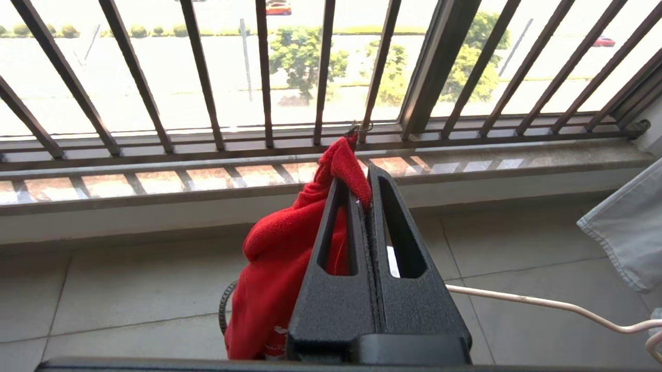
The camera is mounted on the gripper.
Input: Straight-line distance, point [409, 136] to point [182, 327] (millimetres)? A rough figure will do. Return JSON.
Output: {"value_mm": 870}
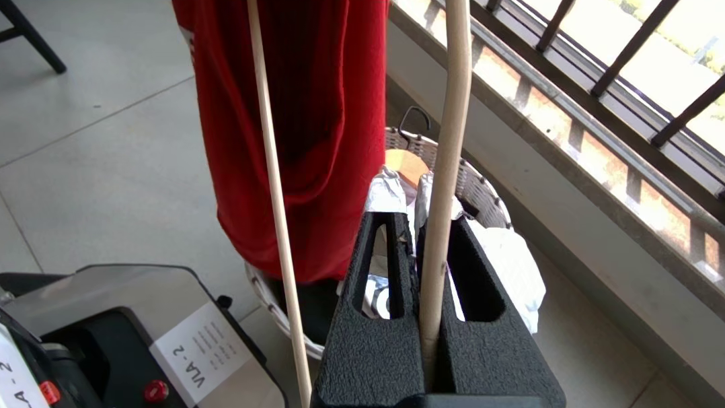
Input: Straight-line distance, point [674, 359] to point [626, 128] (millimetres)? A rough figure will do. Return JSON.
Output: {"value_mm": 483}
